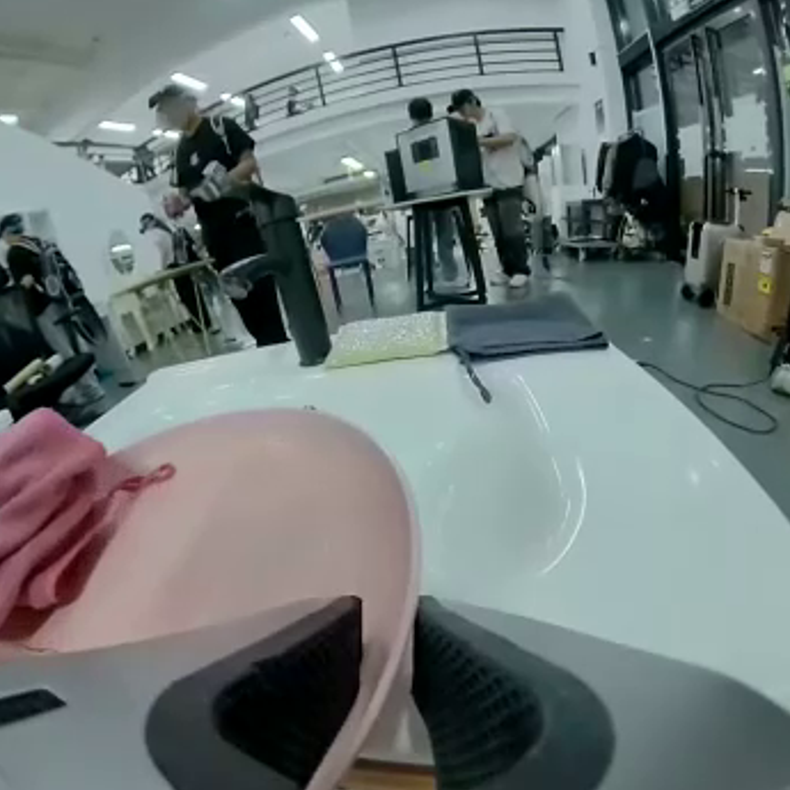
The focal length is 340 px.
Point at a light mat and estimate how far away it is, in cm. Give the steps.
Pixel: (390, 337)
Edges: (333, 345), (446, 331)
Size in pixels = sqrt((446 - 333)^2 + (345 - 331)^2) = 114 px
Actual size: about 12.4 cm
Distance from the camera = focal length * actual size / size in pixels = 340 * 12.4 / 114 = 37.0 cm
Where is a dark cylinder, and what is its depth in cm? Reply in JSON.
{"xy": [298, 285], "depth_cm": 33.5}
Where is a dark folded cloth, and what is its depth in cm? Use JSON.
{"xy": [530, 324], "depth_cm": 32.8}
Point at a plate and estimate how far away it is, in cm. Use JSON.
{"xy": [216, 573], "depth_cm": 15.9}
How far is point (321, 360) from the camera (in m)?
0.374
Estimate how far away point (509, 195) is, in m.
2.255
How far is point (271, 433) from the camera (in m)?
0.196
